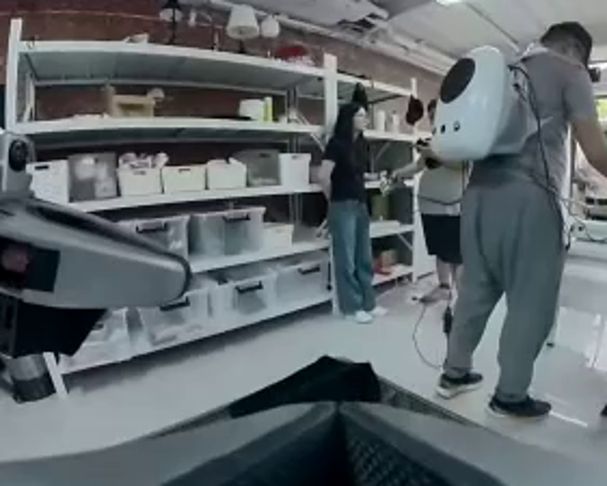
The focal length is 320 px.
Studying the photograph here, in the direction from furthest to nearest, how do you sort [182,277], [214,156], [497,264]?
1. [214,156]
2. [497,264]
3. [182,277]

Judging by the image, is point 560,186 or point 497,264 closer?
point 560,186

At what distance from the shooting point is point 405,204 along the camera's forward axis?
2997mm

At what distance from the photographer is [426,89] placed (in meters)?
3.725

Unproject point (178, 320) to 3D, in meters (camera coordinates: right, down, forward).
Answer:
(-0.742, 0.453, 1.840)

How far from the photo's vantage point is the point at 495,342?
6.004 feet

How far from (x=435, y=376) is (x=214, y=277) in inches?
56.20

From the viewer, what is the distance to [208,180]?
1891 millimetres

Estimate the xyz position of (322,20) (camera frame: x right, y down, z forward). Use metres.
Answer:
(0.139, -2.035, 2.626)

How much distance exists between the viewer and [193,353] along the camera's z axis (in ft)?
6.585

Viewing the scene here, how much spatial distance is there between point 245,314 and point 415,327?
119.0 cm

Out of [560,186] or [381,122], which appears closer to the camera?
[560,186]

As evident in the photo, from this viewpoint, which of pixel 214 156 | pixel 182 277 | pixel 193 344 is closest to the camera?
pixel 182 277

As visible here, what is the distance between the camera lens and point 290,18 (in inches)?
101.26

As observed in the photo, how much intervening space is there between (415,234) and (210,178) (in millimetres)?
2013

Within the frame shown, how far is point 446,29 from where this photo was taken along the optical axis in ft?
10.523

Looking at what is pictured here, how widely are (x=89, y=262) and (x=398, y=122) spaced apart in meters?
3.029

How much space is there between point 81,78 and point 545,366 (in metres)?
3.362

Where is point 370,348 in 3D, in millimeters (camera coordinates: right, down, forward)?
(414, 668, 1944)

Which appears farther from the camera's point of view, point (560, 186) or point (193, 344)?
point (193, 344)

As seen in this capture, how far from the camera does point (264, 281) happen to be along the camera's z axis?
6.740 feet

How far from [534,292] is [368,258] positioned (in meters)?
1.427

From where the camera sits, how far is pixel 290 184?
86.70 inches
